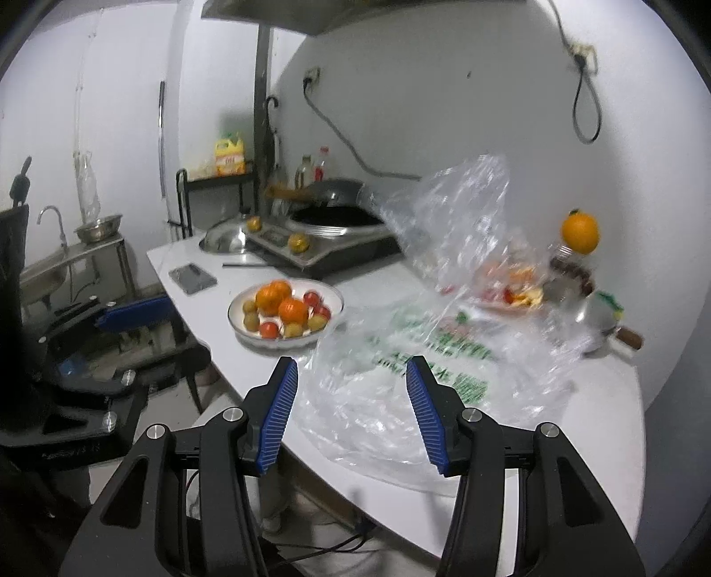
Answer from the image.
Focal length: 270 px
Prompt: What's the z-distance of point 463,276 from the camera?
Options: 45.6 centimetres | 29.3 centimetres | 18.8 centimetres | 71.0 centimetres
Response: 45.6 centimetres

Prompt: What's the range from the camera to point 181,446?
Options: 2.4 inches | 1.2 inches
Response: 2.4 inches

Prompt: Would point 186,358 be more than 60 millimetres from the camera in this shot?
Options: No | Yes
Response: Yes

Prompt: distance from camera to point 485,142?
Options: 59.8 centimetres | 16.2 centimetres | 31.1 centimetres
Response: 59.8 centimetres

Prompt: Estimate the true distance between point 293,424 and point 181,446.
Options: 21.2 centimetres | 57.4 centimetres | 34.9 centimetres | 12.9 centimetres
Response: 21.2 centimetres

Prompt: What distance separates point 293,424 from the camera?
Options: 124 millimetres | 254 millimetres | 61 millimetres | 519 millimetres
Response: 254 millimetres

